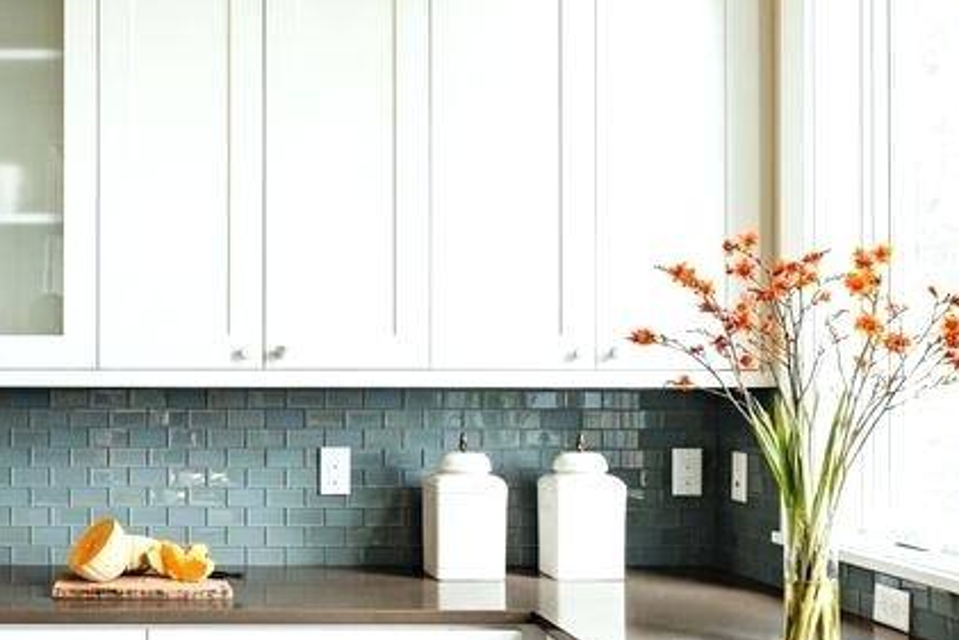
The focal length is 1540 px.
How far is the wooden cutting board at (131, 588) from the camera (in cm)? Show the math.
Endpoints: (51, 588), (233, 588)
True size ≈ 35.7 cm
Apparent size = 233 − 51 = 182 px
Depth = focal length × true size / apparent size = 1540 × 35.7 / 182 = 302.1 cm
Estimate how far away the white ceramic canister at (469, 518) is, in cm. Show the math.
Endpoints: (462, 438), (461, 582)
True size ≈ 31.4 cm
Apparent size = √((462 − 461)² + (582 − 438)²) = 144 px
Depth = focal length × true size / apparent size = 1540 × 31.4 / 144 = 335.8 cm
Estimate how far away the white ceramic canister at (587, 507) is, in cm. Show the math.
Endpoints: (582, 448), (582, 582)
True size ≈ 29.4 cm
Apparent size = 582 − 448 = 134 px
Depth = focal length × true size / apparent size = 1540 × 29.4 / 134 = 337.9 cm
